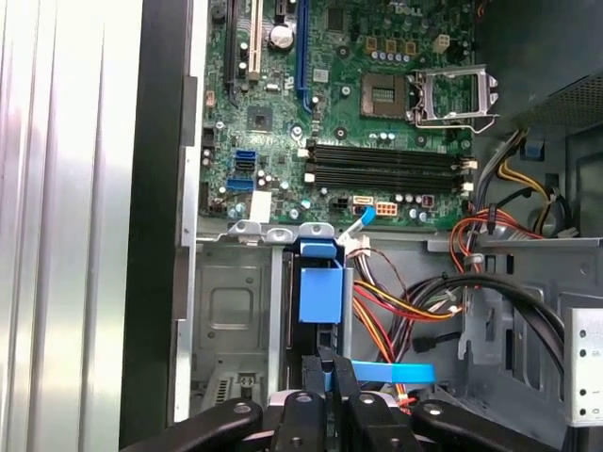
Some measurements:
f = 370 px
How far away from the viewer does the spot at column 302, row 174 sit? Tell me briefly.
Around 13.0 in.
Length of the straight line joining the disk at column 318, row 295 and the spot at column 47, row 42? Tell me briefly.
Approximately 13.3 in.
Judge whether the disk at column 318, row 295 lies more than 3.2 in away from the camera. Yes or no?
yes
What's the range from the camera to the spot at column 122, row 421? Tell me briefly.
6.0 in or so.
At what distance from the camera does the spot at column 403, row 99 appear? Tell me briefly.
Depth: 13.6 in.
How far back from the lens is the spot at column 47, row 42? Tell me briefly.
The depth is 12.8 in.
